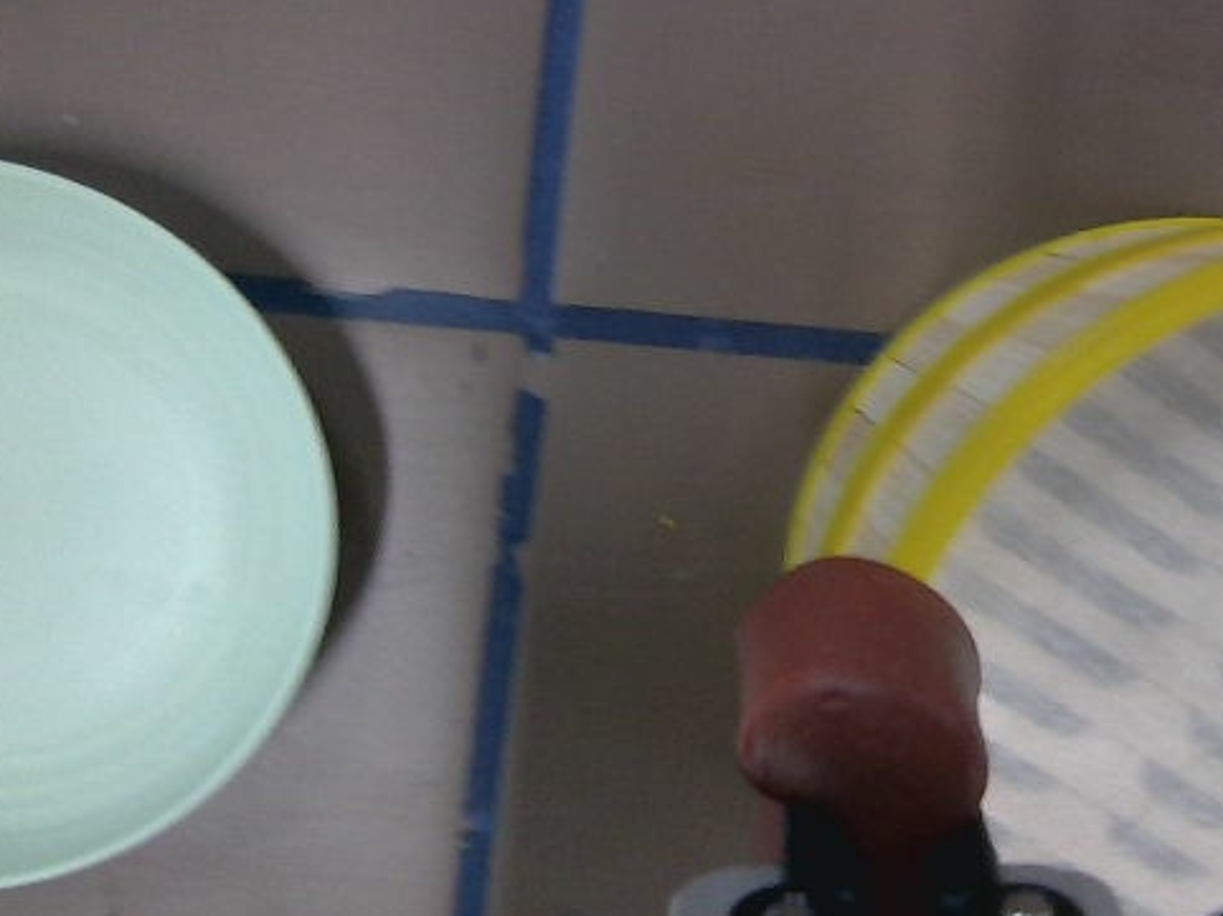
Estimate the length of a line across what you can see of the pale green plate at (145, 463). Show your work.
True size: about 16.6 cm
Edges: (149, 222), (149, 836)
Size in the image = 836 - 222 = 614 px
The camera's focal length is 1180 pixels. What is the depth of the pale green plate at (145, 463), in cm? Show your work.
Distance from the camera = focal length * true size / size in the image = 1180 * 16.6 / 614 = 31.9 cm
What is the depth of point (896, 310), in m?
0.350
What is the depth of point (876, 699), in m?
0.145
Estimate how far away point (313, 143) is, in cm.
32.5
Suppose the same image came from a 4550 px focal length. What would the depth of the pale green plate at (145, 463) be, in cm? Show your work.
Distance from the camera = focal length * true size / size in the image = 4550 * 16.6 / 614 = 123.0 cm
